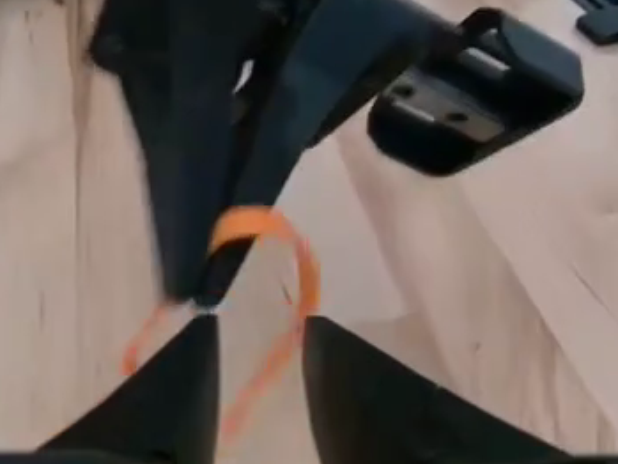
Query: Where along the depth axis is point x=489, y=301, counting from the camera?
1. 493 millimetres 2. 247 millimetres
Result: 2
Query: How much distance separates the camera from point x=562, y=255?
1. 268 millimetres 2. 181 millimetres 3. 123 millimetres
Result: 1
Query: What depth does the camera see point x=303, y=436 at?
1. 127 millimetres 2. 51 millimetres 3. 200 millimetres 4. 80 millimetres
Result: 3
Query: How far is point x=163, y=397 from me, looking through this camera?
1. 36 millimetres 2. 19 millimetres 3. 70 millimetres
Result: 3
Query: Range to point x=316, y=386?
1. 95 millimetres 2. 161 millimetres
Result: 1
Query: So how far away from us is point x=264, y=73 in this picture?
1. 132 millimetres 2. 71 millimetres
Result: 1
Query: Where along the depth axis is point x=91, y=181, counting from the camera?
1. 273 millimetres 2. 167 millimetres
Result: 1
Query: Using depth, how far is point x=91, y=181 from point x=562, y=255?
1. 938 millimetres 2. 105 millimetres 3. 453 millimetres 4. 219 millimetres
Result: 4
